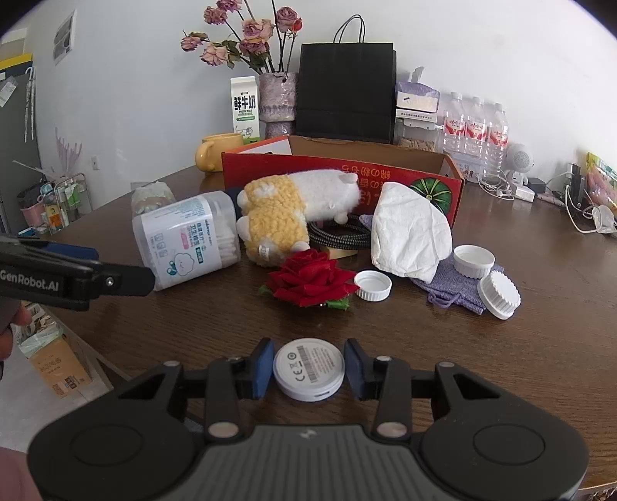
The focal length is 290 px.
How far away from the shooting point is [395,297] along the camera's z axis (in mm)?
221

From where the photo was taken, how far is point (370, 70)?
0.553 meters

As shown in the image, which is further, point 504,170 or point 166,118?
point 166,118

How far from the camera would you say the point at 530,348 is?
16.8 cm

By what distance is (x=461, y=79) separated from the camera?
0.552 m

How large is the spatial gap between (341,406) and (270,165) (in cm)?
31.5

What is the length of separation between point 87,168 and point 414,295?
1944 mm

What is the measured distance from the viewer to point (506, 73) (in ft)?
1.581

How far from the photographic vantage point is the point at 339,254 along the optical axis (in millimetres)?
264

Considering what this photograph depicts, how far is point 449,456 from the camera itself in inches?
1.72

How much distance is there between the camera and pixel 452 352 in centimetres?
17.1

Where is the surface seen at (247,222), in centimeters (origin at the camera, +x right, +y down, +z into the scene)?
(-4.9, -4.5, 22.4)

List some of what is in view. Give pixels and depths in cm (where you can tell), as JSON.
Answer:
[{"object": "open red cardboard box", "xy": [400, 175], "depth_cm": 30.6}, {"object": "red rose", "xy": [312, 278], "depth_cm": 18.9}, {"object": "purple cloth pouch", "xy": [459, 289], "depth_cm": 21.5}, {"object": "braided cable", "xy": [339, 233]}, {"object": "round white puck", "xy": [309, 368], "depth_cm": 13.6}, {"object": "white mask", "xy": [409, 235], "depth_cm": 24.2}]

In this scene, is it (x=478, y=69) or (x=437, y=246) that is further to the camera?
(x=478, y=69)

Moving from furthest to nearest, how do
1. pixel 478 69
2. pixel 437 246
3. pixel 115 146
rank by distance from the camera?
pixel 115 146
pixel 478 69
pixel 437 246

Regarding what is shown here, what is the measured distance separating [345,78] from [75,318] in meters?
0.733

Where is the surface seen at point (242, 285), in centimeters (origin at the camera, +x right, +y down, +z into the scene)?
(-5.5, 0.6, 23.2)

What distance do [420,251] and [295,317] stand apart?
12.1 cm
